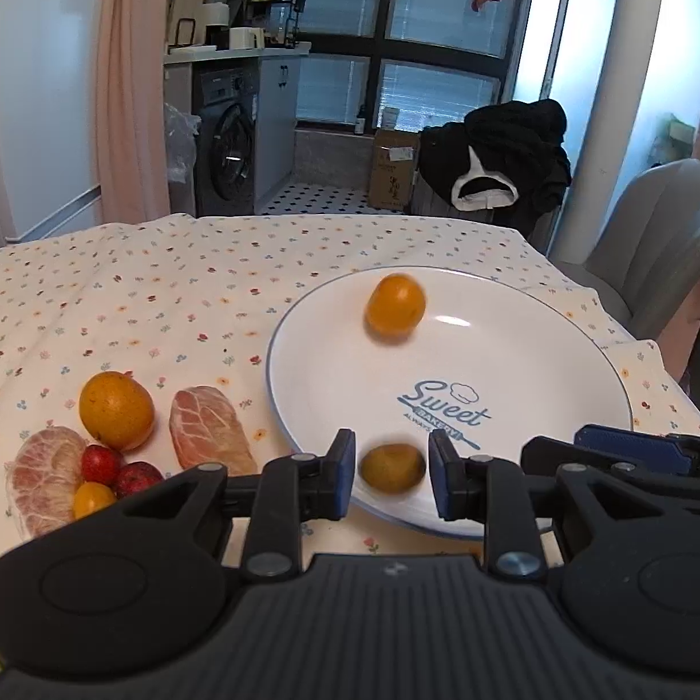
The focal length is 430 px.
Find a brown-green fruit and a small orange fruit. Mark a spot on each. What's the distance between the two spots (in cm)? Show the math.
Brown-green fruit: pixel (393, 469), depth ~ 13.3 cm
Small orange fruit: pixel (396, 305), depth ~ 26.8 cm
Gap in the image plane ~ 6.3 cm
Depth gap = 26.8 - 13.3 = 13.5 cm
Total distance = sqrt(gap in the image plane**2 + depth gap**2) = sqrt(6.3**2 + 13.5**2) = 14.9 cm
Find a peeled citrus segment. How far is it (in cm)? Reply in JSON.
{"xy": [205, 430], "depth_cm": 19.3}
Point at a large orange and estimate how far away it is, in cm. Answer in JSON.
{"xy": [117, 409], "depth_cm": 17.4}
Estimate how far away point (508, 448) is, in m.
0.23
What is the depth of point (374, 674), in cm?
3.9
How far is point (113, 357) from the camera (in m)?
0.24
